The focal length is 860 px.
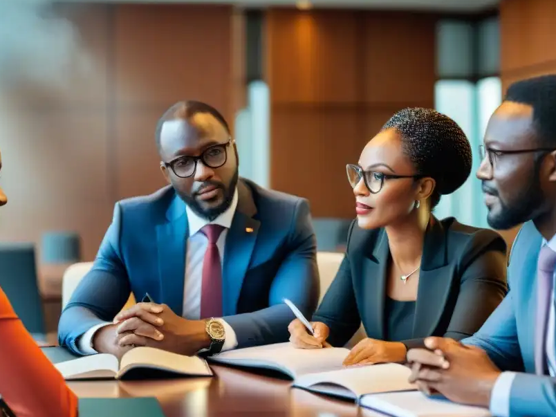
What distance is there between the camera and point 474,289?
203cm

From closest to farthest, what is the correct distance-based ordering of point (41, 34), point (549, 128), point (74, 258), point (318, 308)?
point (549, 128), point (318, 308), point (74, 258), point (41, 34)

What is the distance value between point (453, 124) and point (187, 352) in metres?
0.85

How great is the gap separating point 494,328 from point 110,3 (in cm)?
799

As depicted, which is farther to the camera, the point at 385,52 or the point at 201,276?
the point at 385,52

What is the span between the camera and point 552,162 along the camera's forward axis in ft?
4.91

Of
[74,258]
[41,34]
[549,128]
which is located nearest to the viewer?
[549,128]

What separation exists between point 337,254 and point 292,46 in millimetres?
7051

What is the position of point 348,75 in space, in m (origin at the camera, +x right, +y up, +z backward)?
(0.80, 1.52, -9.77)

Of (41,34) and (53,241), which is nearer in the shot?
(53,241)

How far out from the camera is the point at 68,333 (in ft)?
7.13

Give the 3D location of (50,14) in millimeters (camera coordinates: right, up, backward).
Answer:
(-2347, 2007, -8866)

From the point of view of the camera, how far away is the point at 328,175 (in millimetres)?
9689

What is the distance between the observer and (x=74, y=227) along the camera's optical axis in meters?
8.89

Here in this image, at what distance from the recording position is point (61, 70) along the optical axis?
349 inches

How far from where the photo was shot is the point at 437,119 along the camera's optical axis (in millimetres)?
2107

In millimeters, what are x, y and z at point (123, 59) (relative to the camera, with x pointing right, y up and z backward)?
(-1623, 1561, -9016)

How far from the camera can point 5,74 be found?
28.6 feet

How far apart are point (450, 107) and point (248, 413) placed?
8848 millimetres

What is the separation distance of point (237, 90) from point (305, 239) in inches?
280

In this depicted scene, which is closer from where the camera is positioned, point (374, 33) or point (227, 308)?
point (227, 308)

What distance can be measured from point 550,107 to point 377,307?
83cm

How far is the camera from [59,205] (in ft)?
29.0
